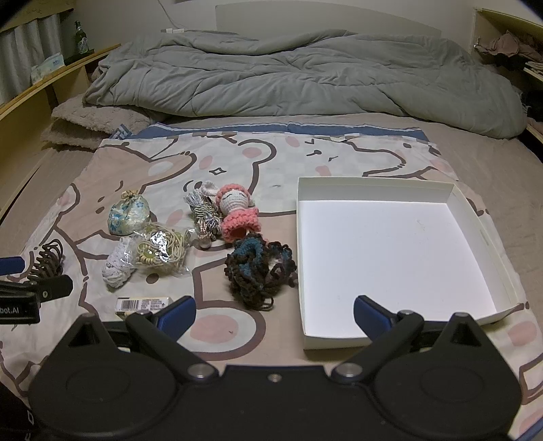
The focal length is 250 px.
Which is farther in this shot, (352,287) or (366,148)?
(366,148)

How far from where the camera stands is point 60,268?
13.77 inches

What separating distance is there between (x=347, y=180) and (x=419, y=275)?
0.20 meters

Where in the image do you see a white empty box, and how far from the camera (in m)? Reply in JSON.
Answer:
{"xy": [400, 251], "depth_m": 0.363}

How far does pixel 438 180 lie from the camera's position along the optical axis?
45.8 cm

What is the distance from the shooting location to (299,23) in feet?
2.88

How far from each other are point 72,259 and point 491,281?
74.3 cm

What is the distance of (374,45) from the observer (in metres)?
0.79

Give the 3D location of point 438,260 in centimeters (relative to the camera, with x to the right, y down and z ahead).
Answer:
(25.8, 3.9, 34.6)

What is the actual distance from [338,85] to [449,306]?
0.72 metres

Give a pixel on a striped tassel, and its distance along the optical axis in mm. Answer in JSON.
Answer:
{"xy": [204, 217], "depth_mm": 387}

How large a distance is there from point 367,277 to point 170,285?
28.1 cm

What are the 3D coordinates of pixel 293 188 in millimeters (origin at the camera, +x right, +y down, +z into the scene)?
(30, -89, 475)

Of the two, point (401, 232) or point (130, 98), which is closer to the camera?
point (401, 232)

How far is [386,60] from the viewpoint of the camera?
2.581ft

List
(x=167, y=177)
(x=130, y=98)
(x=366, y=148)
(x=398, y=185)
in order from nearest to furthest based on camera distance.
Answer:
(x=398, y=185), (x=167, y=177), (x=366, y=148), (x=130, y=98)

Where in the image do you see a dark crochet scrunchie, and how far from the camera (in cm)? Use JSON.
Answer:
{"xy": [260, 271], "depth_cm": 30.1}

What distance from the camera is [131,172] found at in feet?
1.78

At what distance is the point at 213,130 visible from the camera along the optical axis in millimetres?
631

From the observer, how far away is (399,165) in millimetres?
515

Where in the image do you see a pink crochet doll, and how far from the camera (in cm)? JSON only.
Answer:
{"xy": [238, 212], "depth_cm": 36.5}
